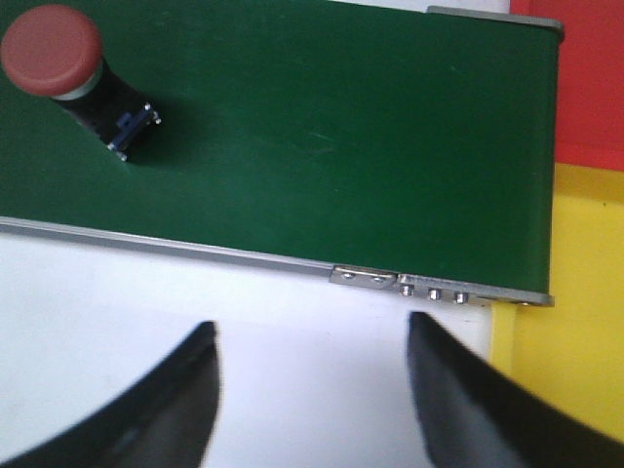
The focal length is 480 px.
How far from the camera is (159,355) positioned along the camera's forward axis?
0.295m

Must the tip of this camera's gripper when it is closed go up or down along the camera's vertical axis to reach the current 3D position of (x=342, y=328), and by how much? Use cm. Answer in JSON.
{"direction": "down", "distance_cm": 3.3}

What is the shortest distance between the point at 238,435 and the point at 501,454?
0.826 ft

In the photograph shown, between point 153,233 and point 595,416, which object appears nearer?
point 153,233

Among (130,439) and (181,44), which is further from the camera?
(181,44)

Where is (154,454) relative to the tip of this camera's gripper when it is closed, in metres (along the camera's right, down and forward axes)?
(-0.024, 0.002, -0.047)

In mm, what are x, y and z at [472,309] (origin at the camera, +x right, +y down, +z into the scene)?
(99, 54, 300)

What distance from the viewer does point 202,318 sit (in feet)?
0.982

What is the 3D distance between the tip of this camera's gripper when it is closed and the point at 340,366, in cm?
18.6

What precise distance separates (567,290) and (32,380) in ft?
1.087

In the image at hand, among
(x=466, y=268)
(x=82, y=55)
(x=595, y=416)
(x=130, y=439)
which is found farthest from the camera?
(x=595, y=416)

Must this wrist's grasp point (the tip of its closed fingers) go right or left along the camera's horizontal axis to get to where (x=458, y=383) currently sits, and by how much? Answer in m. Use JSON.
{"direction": "right", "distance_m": 0.024}

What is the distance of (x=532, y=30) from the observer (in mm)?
261

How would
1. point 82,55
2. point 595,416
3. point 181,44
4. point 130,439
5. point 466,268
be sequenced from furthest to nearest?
point 595,416 → point 181,44 → point 466,268 → point 82,55 → point 130,439

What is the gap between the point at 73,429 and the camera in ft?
0.237

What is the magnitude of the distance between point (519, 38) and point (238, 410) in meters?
0.266

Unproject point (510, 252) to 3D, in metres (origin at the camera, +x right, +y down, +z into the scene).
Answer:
(0.096, 0.014, 0.236)

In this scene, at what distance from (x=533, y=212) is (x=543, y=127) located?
46 mm

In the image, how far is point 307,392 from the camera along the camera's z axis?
0.291 metres

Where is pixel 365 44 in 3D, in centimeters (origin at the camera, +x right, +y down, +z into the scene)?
(2.7, -9.7, 26.0)

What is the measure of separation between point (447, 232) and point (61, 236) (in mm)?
211

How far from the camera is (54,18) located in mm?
177

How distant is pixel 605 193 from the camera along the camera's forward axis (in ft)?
0.982

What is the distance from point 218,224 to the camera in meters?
0.241

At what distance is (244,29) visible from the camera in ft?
0.859

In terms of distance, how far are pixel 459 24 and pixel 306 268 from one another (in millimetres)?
156

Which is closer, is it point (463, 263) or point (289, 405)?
point (463, 263)
